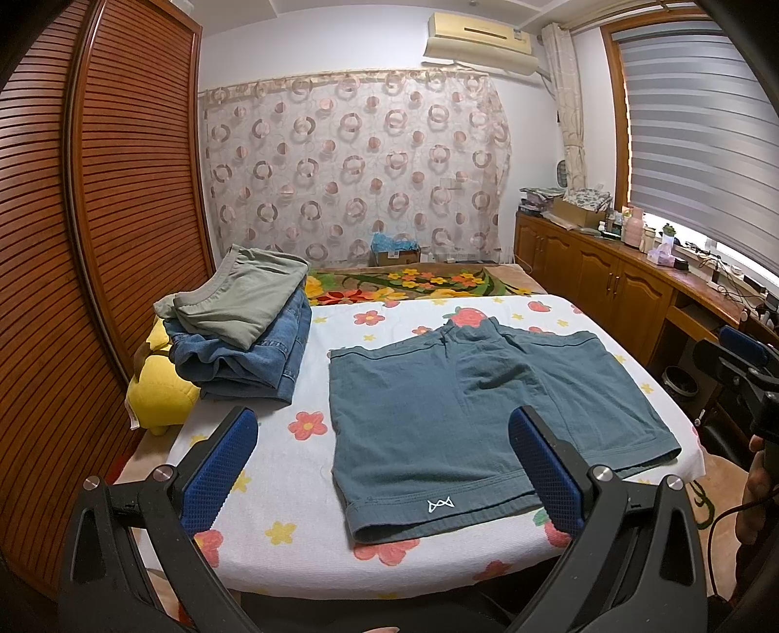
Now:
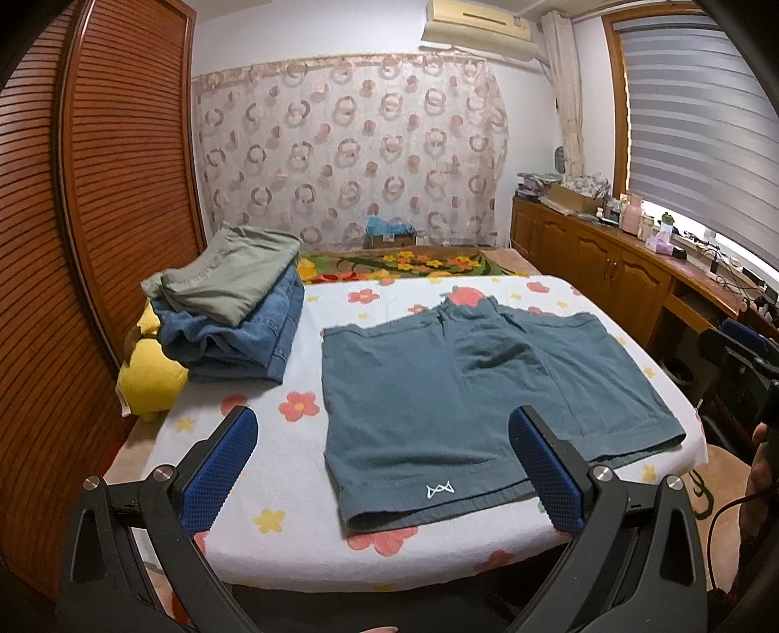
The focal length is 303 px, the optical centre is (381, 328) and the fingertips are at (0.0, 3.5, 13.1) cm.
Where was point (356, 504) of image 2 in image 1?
[363, 517]
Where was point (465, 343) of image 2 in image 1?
[467, 364]
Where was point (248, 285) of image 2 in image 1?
[258, 308]
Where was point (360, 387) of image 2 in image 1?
[366, 408]
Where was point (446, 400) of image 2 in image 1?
[448, 420]
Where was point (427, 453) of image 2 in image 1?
[430, 470]
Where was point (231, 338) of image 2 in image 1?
[242, 360]
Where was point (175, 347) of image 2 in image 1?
[188, 368]
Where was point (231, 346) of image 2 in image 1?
[242, 368]
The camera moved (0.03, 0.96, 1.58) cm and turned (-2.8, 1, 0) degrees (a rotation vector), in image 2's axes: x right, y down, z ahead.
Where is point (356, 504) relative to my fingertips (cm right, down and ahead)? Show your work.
Same point in image 1: (363, 517)
Lens distortion: too large to triangulate
Estimated depth ≈ 18.9 cm
Right of the camera ≈ -1.7 cm
Down from the camera ≈ 12.6 cm
From the fingertips = (right, down, depth) - fingertips = (-1.7, 12.6, 18.9) - (0.0, 3.5, 13.1) = (-1.7, 9.1, 5.8) cm
Between the fingers? no
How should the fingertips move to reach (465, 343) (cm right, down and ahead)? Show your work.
Same point in image 1: (467, 364)
Lens distortion: small
Corrected for the turn = (467, 364) rotated by (2.8, -1, 0) degrees = (461, 349)
Parallax in y = 349 - 343 = 6 px, too small to triangulate
Estimated depth ≈ 36.5 cm
Right of the camera ≈ 10.5 cm
Down from the camera ≈ 1.9 cm
From the fingertips = (right, down, depth) - fingertips = (10.5, 1.9, 36.5) - (0.0, 3.5, 13.1) = (10.5, -1.6, 23.4) cm
Between the fingers? no
